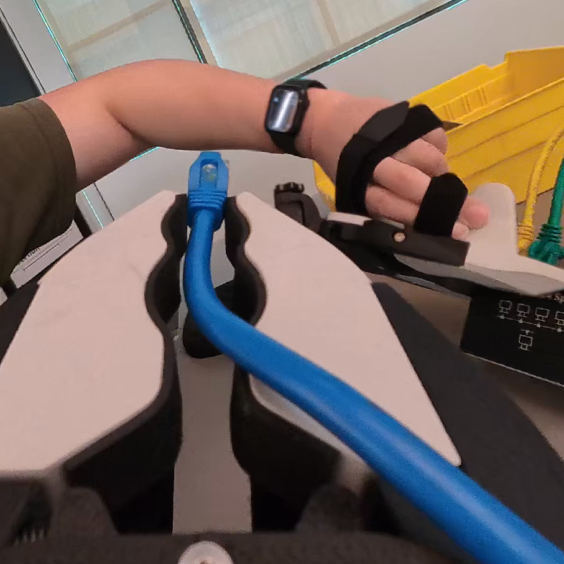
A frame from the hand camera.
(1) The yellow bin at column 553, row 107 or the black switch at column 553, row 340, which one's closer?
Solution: The black switch
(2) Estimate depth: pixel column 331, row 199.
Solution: Approx. 612 millimeters
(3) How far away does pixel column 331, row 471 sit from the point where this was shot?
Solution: Approx. 70 millimeters
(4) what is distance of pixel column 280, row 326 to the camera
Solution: Approx. 88 millimeters
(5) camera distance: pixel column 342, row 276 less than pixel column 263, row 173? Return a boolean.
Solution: True
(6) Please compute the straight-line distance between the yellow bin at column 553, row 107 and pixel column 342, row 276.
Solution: Approx. 473 millimeters
